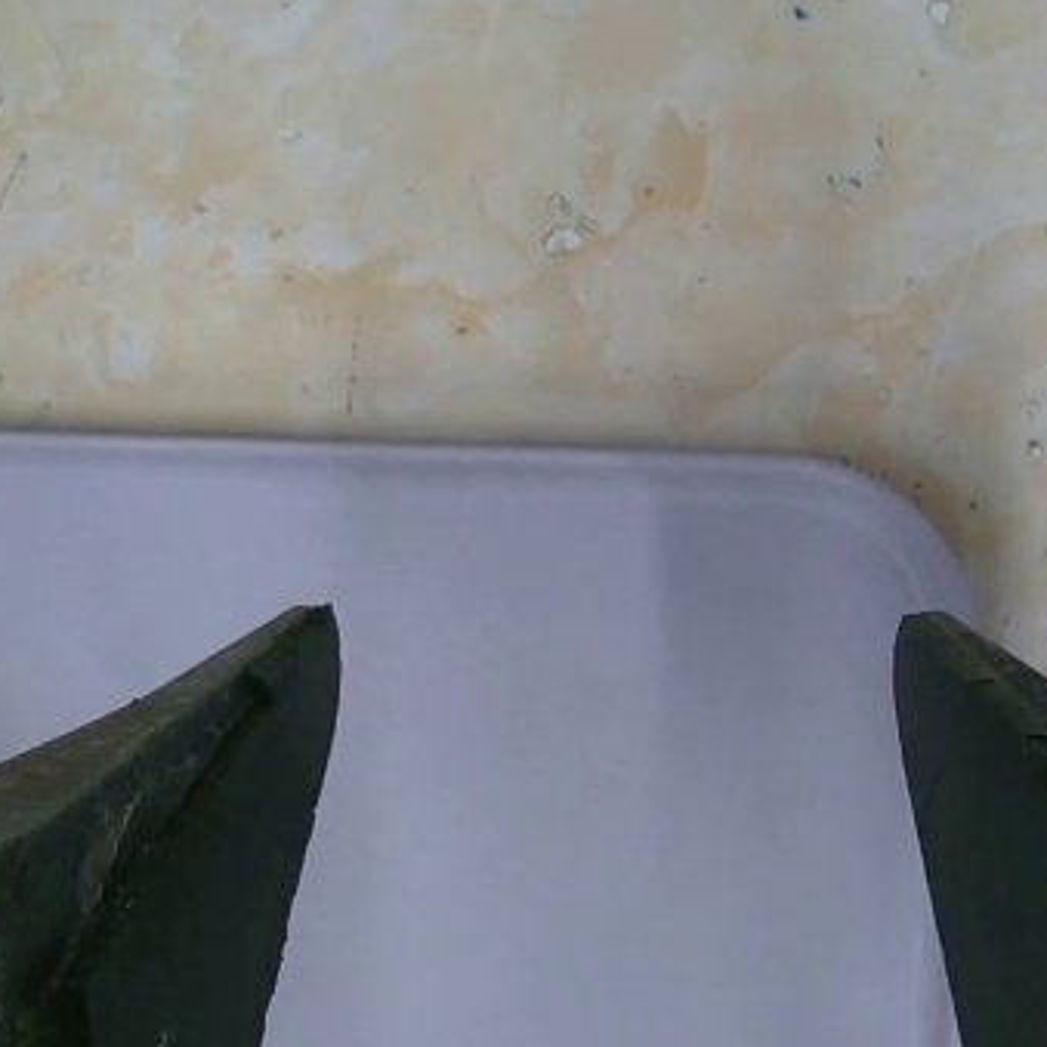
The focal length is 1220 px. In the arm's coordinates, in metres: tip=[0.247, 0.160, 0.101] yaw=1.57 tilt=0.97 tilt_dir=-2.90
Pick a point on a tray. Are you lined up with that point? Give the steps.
Tray: at (609, 955)
Where the gripper would land if lowered straight down: (770, 603)
Gap right in the image ≈ -0.034 m
Gap up in the image ≈ -0.071 m
Image right, in the arm's axes = (cos(yaw), sin(yaw)) = (cos(1.57), sin(1.57)) = (0.001, 1.000)
Image up, in the arm's axes = (-sin(yaw), cos(yaw)) = (-1.000, 0.001)
Move = gap right × image right + gap up × image up = -0.034 × (0.001, 1.000) + (-0.071) × (-1.000, 0.001) = (0.071, -0.034) m
New position = tip + move = (0.247, 0.160) + (0.071, -0.034) = (0.318, 0.126) m
Distance to move = √(0.071² + (-0.034)²) = 0.079 m
Lined up (within 0.02 m)? 0.079 ≥ 0.02, so no
